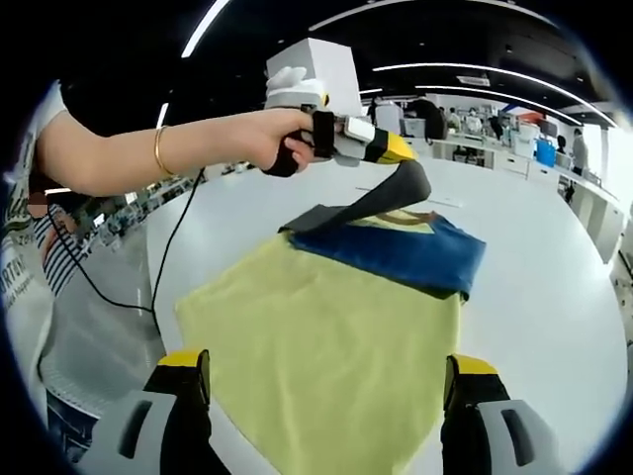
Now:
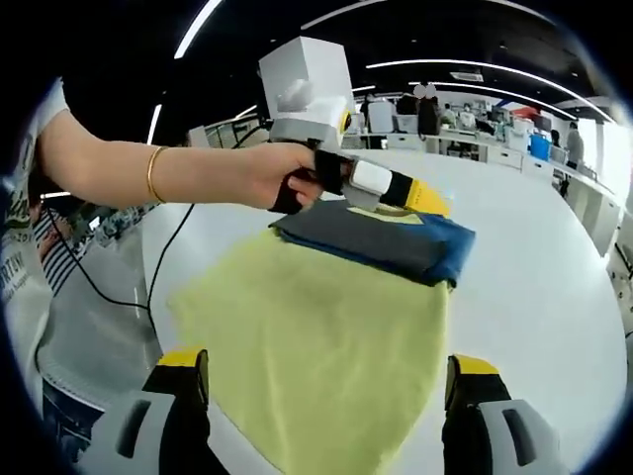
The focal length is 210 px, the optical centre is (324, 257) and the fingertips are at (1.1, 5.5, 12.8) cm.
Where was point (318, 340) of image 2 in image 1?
[330, 350]
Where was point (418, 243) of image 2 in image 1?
[430, 254]
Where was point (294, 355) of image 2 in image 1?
[305, 364]
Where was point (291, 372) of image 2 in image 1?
[302, 381]
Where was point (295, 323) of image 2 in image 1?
[306, 331]
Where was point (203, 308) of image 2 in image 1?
[210, 313]
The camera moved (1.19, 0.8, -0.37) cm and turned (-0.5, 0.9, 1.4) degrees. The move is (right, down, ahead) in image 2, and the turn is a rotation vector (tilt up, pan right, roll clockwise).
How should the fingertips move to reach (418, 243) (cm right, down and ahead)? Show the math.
Match in image 1: (430, 254)
Lens distortion: small
Without the rotation = (430, 254) rotated by (0.5, -0.9, -1.4) degrees = (426, 250)
Shift in x = 426 − 418 = 8 px, too small to triangulate
Depth by eye ≈ 28.0 cm
Right of the camera ≈ 13.6 cm
Down from the camera ≈ -2.0 cm
From the fingertips = (right, down, depth) − fingertips = (13.6, -2.0, 28.0) − (1.1, 5.5, 12.8) = (12.5, -7.5, 15.2) cm
Is that point where the fingertips would close? no
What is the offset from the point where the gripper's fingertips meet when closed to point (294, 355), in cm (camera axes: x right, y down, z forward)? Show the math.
Match in image 1: (305, 364)
Lens distortion: too large to triangulate
Depth by eye ≈ 18.2 cm
Right of the camera ≈ -2.8 cm
Down from the camera ≈ 9.3 cm
From the fingertips = (right, down, depth) − fingertips = (-2.8, 9.3, 18.2) − (1.1, 5.5, 12.8) = (-3.9, 3.8, 5.4) cm
Is that point where the fingertips would close? no
